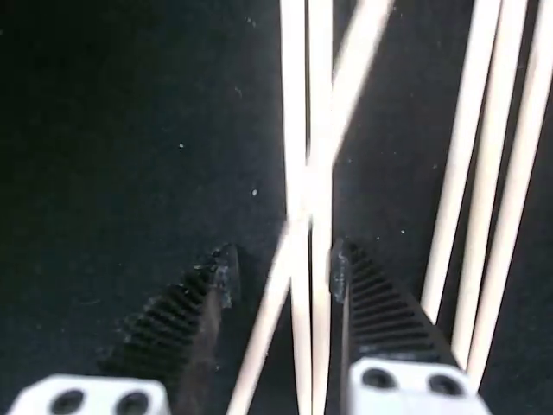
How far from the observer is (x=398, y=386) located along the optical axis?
2.85 inches

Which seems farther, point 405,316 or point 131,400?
point 405,316

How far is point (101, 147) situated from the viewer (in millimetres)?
109

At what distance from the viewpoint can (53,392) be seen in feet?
0.23

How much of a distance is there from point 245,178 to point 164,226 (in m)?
0.03

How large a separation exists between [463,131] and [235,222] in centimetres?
7.1

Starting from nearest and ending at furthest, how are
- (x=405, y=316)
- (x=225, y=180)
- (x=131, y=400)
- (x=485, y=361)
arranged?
(x=131, y=400) < (x=405, y=316) < (x=225, y=180) < (x=485, y=361)

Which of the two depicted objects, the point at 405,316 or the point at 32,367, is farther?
the point at 32,367

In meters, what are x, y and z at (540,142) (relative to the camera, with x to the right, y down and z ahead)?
(0.079, -0.017, 0.115)

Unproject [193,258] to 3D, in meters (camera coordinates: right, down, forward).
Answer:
(-0.025, 0.018, 0.123)

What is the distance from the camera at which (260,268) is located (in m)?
0.12

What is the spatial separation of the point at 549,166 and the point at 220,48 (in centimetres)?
10.2

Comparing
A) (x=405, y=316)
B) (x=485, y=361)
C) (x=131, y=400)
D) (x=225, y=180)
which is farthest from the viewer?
(x=485, y=361)

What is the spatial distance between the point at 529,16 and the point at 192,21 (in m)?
0.09

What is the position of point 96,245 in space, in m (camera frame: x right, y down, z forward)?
(-0.053, 0.013, 0.119)

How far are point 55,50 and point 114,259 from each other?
0.198 ft

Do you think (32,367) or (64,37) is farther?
(32,367)

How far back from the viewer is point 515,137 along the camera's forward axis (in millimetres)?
115

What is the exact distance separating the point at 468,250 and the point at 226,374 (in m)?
0.09

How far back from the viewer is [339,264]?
0.12 meters

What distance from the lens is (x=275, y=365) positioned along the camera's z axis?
13.9cm

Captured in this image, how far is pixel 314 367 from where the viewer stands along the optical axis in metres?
0.14

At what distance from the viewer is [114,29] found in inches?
3.90
